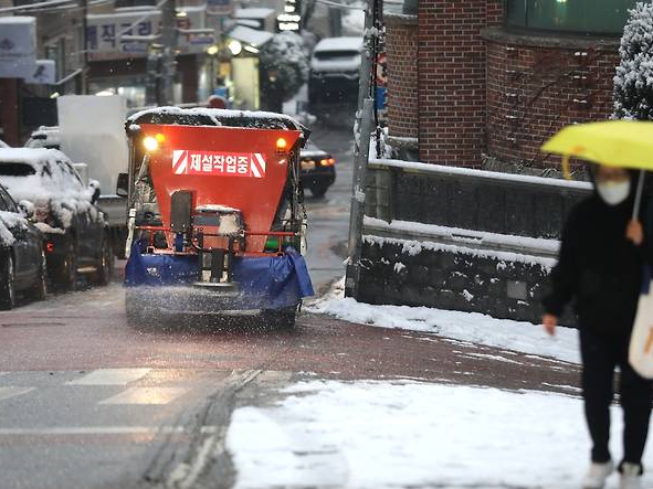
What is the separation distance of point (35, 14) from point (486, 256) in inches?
1313

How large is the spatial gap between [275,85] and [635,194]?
196 ft

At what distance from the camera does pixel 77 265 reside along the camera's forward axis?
22.7 metres

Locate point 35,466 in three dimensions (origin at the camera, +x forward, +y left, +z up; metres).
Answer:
(8.73, 1.51, -1.15)

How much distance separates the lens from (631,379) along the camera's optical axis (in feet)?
25.8

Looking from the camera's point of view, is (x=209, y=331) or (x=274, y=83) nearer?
(x=209, y=331)

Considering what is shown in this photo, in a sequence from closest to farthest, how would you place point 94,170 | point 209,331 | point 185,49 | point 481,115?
point 209,331, point 481,115, point 94,170, point 185,49

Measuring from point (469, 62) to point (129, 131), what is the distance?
672cm

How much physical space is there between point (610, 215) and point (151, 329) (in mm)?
8700

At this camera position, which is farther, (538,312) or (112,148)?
(112,148)

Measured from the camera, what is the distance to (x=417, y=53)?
2297 cm

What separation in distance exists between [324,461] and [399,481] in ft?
1.89

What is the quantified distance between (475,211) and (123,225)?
1018 centimetres

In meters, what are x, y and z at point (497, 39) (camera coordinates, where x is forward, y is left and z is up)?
(20.30, -2.06, 2.47)

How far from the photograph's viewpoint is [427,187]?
60.7 feet

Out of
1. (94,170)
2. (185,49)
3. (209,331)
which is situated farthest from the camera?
(185,49)

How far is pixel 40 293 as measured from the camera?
20.6 meters

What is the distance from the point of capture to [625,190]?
25.7ft

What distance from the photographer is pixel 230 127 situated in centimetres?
1669

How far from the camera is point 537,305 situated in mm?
16927

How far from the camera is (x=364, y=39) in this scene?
20314 millimetres

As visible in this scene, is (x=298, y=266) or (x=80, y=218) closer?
(x=298, y=266)

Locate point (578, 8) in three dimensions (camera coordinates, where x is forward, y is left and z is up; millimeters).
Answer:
(19397, -2897, 2719)
